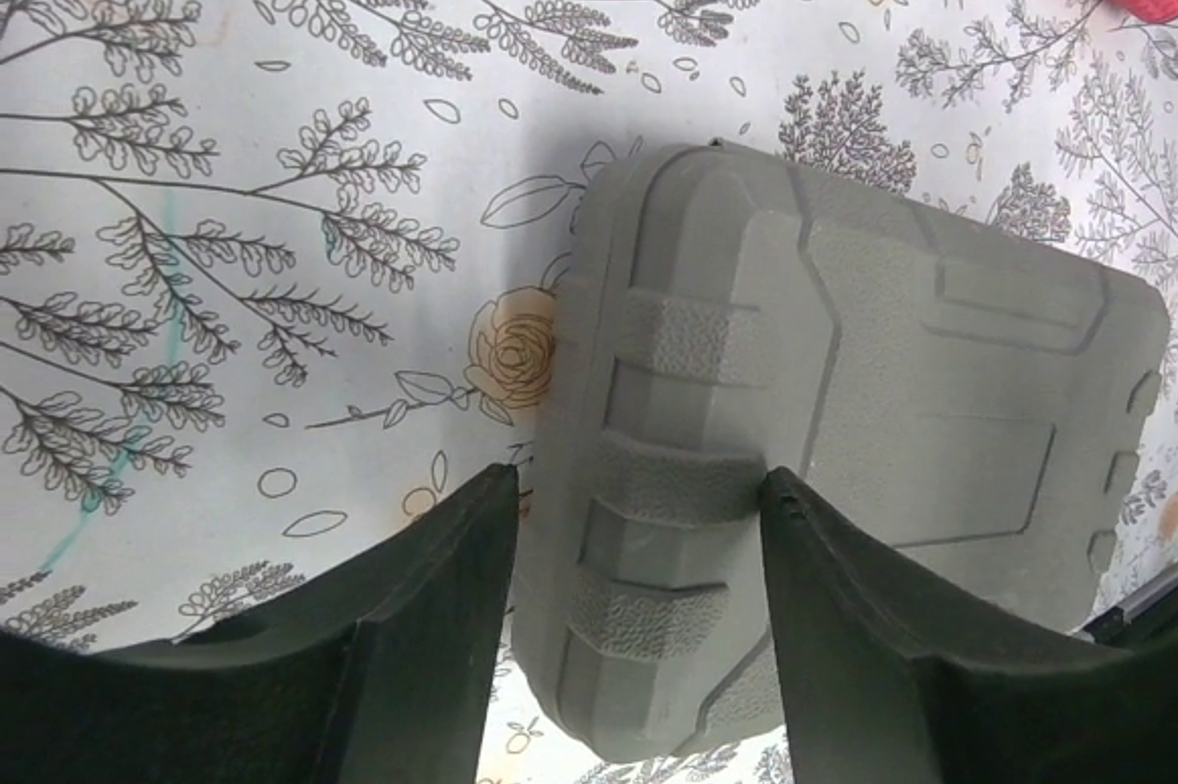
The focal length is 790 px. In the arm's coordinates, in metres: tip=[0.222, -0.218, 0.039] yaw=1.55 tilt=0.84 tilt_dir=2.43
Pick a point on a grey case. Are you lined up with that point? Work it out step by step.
Grey case: at (767, 312)
Spot straight below the gripper: (633, 481)
Gap right in the picture ≈ 0.016 m
Gap up in the picture ≈ 0.033 m
Picture right, in the arm's axes = (cos(yaw), sin(yaw)) = (cos(1.55), sin(1.55)) = (0.021, 1.000)
Picture up, in the arm's axes = (-sin(yaw), cos(yaw)) = (-1.000, 0.021)
Move = gap right × picture right + gap up × picture up = 0.016 × (0.021, 1.000) + 0.033 × (-1.000, 0.021) = (-0.033, 0.017) m
Goal = tip + move = (0.222, -0.218) + (-0.033, 0.017) = (0.189, -0.201) m
Distance to move = √((-0.033)² + 0.017²) = 0.037 m
Lined up (within 0.02 m)? 0.037 ≥ 0.02, so no
